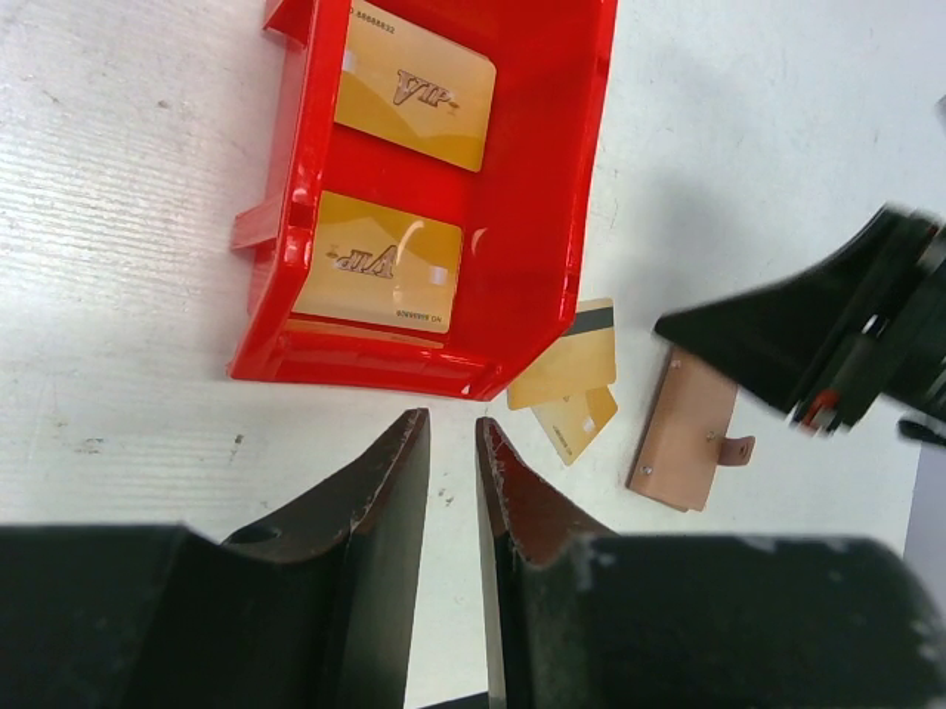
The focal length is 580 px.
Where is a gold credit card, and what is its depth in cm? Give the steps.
Location: (416, 89)
Opposite edges: (396, 142), (434, 35)
Size in pixels = √((434 − 396)² + (142 − 35)²) = 114 px
True size ≈ 5.3 cm
Distance from the camera = focal length × true size / size in pixels = 580 × 5.3 / 114 = 27.0 cm
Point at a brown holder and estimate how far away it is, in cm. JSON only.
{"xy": [685, 446], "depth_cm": 39.4}
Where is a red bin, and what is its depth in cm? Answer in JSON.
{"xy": [521, 207], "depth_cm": 25.9}
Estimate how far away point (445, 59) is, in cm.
26.7
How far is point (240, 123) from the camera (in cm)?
23.2
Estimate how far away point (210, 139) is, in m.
0.227
